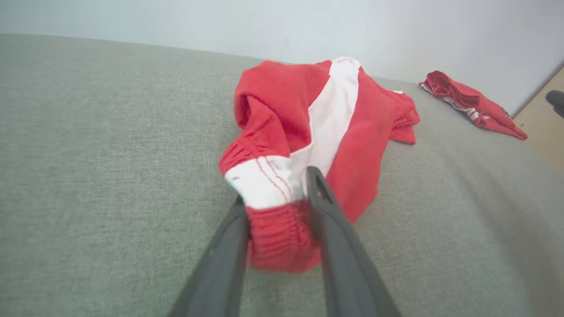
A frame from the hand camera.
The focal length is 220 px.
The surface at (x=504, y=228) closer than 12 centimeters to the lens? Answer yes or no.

no

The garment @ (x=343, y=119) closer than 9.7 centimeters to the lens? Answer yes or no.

no

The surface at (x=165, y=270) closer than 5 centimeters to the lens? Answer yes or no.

no

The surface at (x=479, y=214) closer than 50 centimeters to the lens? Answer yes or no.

yes

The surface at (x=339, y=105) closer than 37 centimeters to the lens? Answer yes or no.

yes

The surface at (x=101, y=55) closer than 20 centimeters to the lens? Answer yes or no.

no

